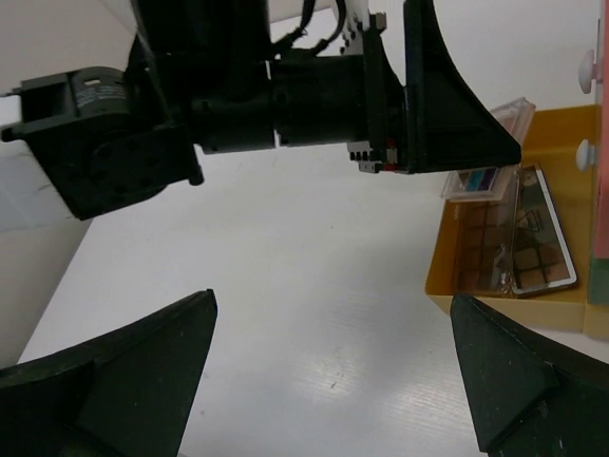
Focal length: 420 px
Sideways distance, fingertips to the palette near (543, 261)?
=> Best guess: 17.3 cm to the right.
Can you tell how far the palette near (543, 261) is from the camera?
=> The palette near (543, 261) sits about 35.5 cm away.
